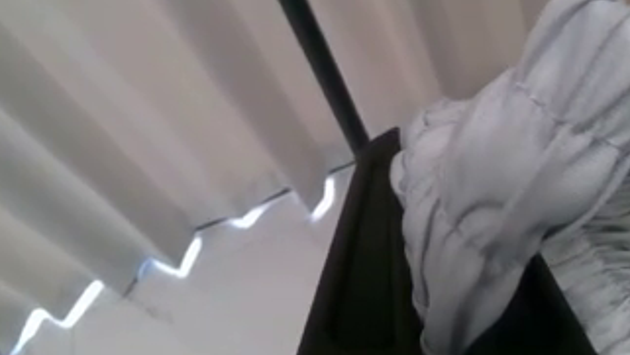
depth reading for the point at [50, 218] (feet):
4.9
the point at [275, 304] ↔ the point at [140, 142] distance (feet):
1.6
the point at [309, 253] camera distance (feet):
5.2
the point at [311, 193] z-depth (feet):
5.3
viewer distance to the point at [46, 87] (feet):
4.2
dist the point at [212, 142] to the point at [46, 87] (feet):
1.2
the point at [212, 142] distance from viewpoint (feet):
4.9
